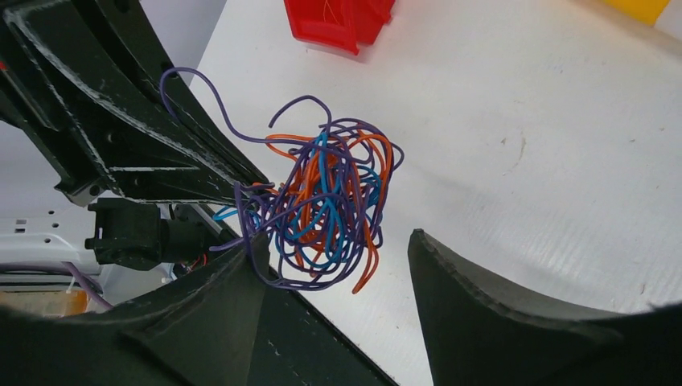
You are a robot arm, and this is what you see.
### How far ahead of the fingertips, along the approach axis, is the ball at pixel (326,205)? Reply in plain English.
Only counting the approach direction, the ball at pixel (326,205) is forward of the fingertip plane by 0.4 in.

